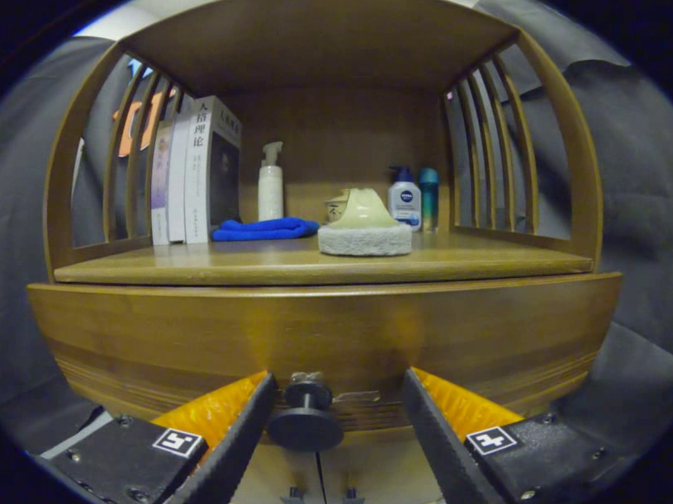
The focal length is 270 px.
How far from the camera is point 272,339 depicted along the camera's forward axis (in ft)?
0.447

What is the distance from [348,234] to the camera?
0.183m

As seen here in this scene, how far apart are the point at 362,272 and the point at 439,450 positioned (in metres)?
0.114

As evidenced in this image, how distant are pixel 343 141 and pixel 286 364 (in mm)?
474

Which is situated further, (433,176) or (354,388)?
(433,176)

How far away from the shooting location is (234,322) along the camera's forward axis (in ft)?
0.440

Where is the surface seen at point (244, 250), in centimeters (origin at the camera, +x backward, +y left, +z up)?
(-24.1, 8.7, 0.3)

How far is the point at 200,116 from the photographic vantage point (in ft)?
1.037

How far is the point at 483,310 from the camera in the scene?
139 millimetres

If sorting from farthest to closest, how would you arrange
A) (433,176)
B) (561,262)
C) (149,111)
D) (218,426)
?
(433,176) → (149,111) → (561,262) → (218,426)

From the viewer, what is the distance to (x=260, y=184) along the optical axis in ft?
1.469

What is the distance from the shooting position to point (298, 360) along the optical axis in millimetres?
138

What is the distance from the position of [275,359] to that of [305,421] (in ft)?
0.154

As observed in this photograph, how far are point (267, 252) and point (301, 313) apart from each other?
10.0cm

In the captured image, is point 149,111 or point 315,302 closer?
point 315,302

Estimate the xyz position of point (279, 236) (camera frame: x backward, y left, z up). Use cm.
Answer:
(-34.8, 7.6, 2.5)

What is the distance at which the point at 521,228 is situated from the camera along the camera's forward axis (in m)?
0.292

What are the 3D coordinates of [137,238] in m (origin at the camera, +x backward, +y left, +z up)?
(-0.311, 0.294, 0.029)

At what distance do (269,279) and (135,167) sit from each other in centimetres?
33.8

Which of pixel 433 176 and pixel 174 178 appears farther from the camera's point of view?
pixel 433 176

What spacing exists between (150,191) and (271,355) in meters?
0.369

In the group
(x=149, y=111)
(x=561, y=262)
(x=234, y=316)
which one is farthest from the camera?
(x=149, y=111)

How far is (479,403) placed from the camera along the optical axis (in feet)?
0.287
